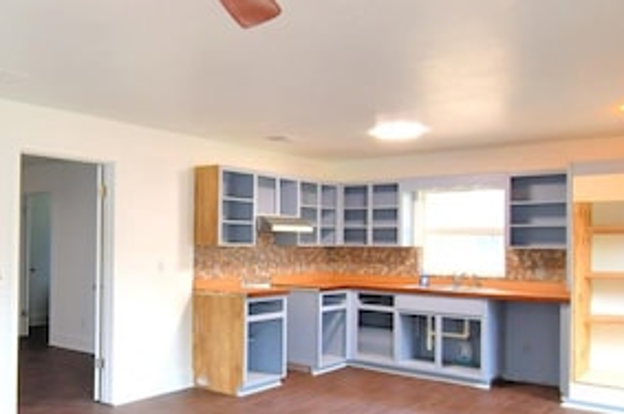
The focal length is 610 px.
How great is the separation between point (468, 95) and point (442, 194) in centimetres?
308

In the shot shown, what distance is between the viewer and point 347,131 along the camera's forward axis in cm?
592

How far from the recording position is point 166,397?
5293 mm

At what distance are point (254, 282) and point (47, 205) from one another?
3.71m

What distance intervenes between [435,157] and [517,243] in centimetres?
137

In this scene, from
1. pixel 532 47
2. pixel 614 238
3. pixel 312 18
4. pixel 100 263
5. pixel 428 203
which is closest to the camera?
pixel 312 18

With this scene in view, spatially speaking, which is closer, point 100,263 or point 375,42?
point 375,42

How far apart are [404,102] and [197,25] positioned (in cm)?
220

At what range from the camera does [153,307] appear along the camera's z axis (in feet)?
17.6

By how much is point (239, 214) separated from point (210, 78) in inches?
99.1

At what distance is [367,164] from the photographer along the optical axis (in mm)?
8147

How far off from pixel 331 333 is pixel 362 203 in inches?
64.8

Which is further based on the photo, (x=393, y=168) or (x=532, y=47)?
(x=393, y=168)

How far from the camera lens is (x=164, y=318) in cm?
551

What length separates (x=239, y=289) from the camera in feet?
19.2

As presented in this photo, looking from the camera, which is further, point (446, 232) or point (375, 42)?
point (446, 232)

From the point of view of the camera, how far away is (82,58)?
331 centimetres

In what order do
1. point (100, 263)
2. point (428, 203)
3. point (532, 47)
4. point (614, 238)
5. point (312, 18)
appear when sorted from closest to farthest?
point (312, 18)
point (532, 47)
point (100, 263)
point (614, 238)
point (428, 203)

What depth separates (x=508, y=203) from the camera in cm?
687

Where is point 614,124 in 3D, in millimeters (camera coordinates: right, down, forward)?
(2469, -685, 6016)

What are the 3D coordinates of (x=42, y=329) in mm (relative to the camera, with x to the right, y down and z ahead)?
(-4041, 1846, 8480)

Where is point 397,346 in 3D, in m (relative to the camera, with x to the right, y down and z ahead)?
(0.87, 1.54, 6.97)

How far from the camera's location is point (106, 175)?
16.6ft
